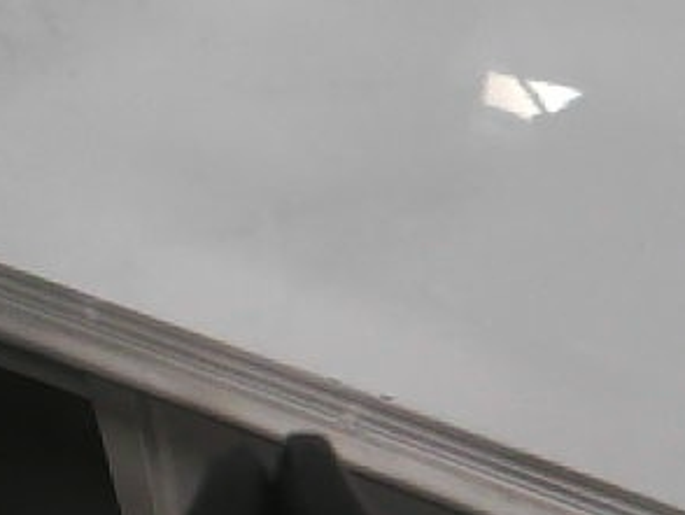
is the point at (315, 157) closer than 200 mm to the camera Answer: no
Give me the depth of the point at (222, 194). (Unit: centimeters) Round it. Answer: 28 cm
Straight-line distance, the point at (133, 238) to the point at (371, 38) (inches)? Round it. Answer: 3 in
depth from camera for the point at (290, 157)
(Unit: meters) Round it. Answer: 0.28 m
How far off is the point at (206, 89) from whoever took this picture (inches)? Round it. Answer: 11 in
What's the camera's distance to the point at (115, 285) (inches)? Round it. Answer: 12 in
